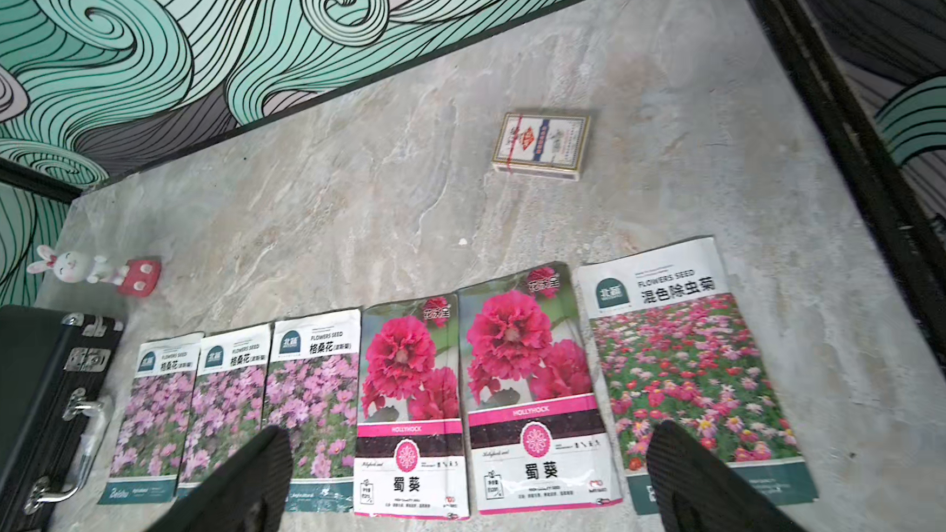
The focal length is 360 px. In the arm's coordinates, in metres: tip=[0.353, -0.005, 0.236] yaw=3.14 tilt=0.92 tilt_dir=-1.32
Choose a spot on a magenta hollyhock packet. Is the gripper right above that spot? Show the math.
Magenta hollyhock packet: at (543, 446)
Where the gripper would land: (551, 419)
Offset right in the picture: about -0.008 m
Offset up in the picture: about -0.019 m
Picture right, in the arm's axes = (cos(yaw), sin(yaw)) = (cos(3.14), sin(3.14)) = (-1.000, 0.002)
Picture up, in the arm's axes = (-sin(yaw), cos(yaw)) = (-0.002, -1.000)
Move = offset right * picture right + offset up * picture up = -0.008 * (-1.000, 0.002) + (-0.019) * (-0.002, -1.000) = (0.008, 0.019) m
Goal = tip + move = (0.353, -0.005) + (0.008, 0.019) = (0.361, 0.014) m
Distance to move = sqrt(0.008^2 + 0.019^2) = 0.021 m
Lined up (within 0.02 m)? 0.021 >= 0.02, so no
